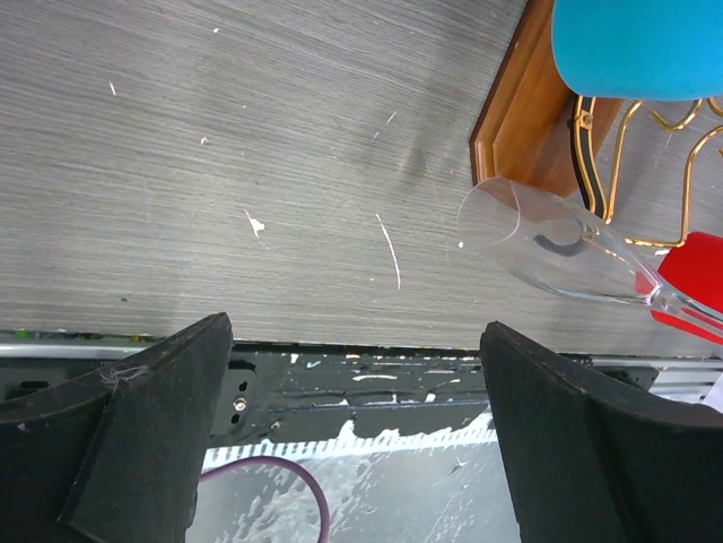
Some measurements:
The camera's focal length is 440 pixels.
1. camera to pixel (650, 406) distance pls
1: 4.1 centimeters
2: 7.7 centimeters
2
2. At what distance from the camera does pixel (365, 114) appear?
1: 17.8 centimeters
2: 32.0 centimeters
2
3. I'm wondering how far pixel (654, 53) is from pixel (365, 114).
1: 18.5 centimeters
2: 30.6 centimeters
1
4. Which has more distance from the camera: pixel (654, 53) or pixel (446, 216)?
1: pixel (654, 53)
2: pixel (446, 216)
2
5. I want to know how far pixel (51, 505) is from the camera.
1: 12.9 centimeters
2: 1.7 centimeters
3: 6.5 centimeters
4: 3.3 centimeters
3
